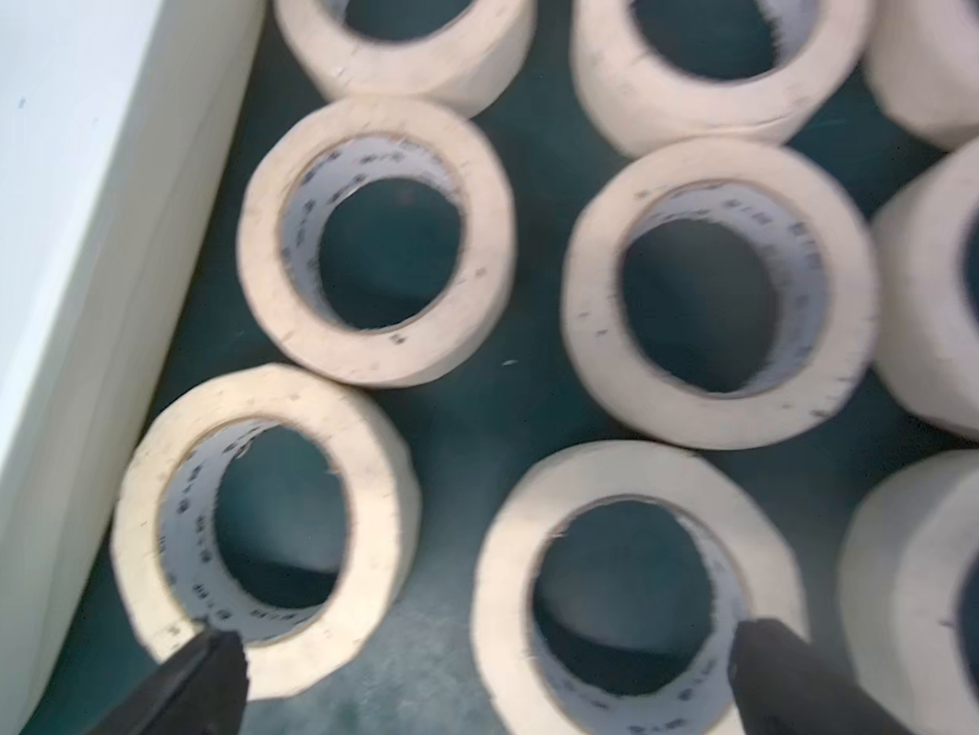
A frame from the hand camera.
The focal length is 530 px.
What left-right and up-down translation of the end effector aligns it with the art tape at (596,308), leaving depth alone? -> 4.7 cm to the right, 1.6 cm up
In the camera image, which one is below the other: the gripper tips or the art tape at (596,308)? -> the gripper tips
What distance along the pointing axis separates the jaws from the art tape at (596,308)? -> around 14.0 cm
